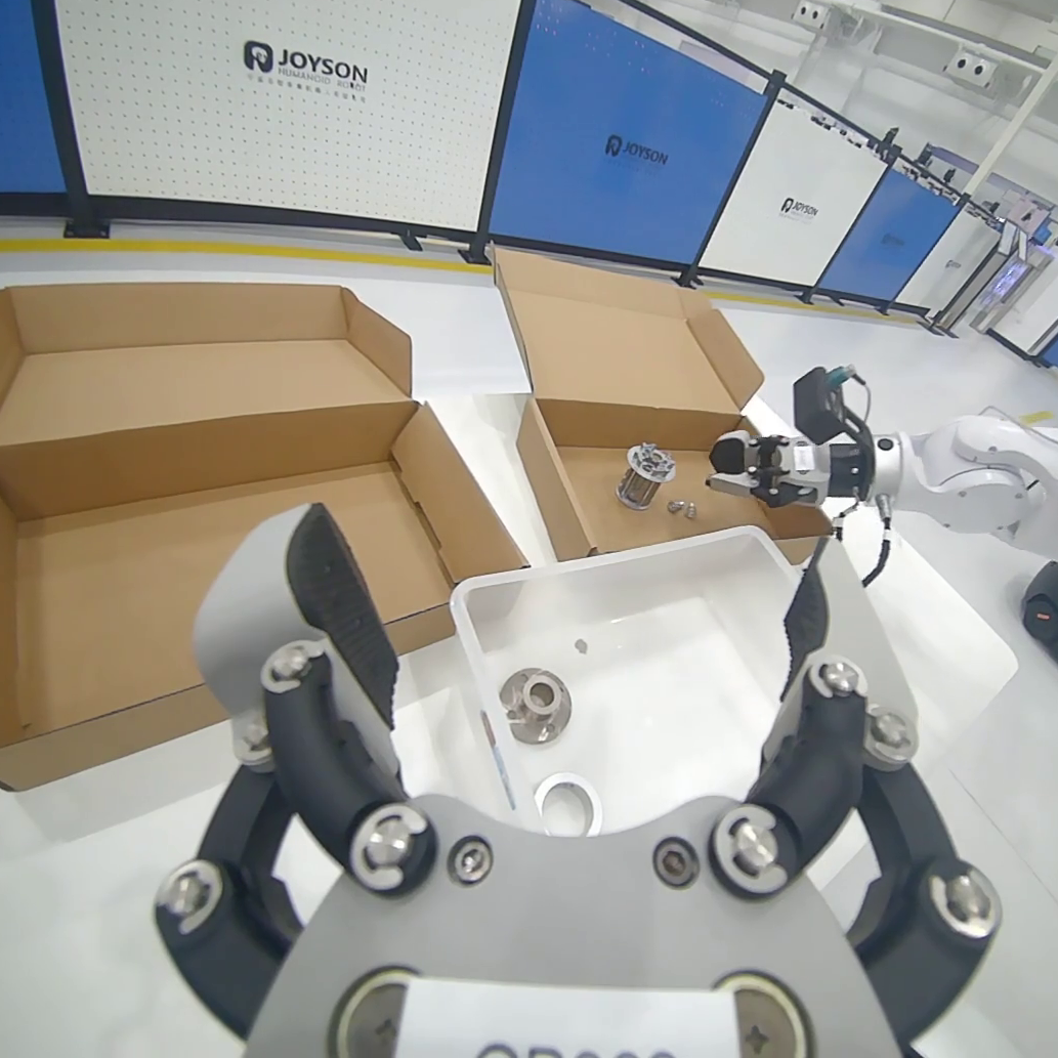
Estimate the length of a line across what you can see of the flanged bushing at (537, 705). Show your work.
Actual span ≈ 5.8 cm
Edges: (525, 669), (550, 743)
Apparent span = sqrt((550 - 525)^2 + (743 - 669)^2) = 78 px
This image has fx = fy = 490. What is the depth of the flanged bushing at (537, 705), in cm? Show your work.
Depth = focal length * actual span / apparent span = 490 * 5.8 / 78 = 36.4 cm
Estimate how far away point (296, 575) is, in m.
0.089
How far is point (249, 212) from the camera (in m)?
1.686
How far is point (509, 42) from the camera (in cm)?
160.8
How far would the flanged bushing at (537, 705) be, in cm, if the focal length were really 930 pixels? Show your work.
Depth = focal length * actual span / apparent span = 930 * 5.8 / 78 = 69.2 cm
